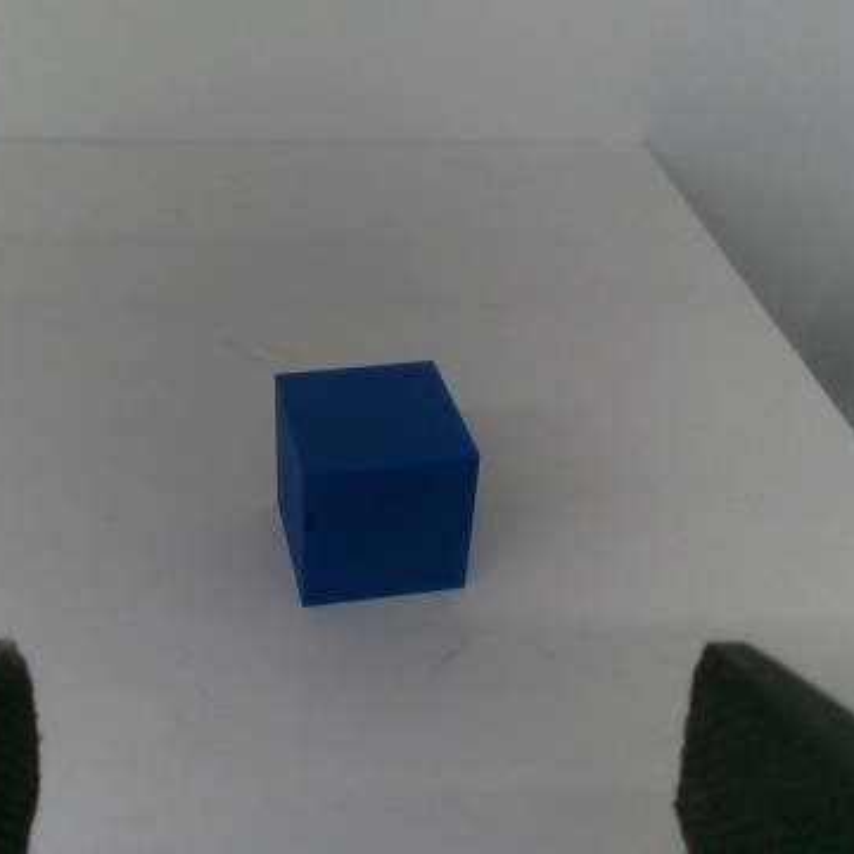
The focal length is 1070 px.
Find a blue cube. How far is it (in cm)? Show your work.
Pixel: (371, 482)
Edges: (369, 366), (389, 595)
Size in the image = √((389 − 369)² + (595 − 366)²) = 230 px
Actual size ≈ 6.8 cm
Depth = focal length × actual size / size in the image = 1070 × 6.8 / 230 = 31.6 cm
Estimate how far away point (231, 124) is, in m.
0.622
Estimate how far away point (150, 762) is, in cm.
26.8
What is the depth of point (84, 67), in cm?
60.5
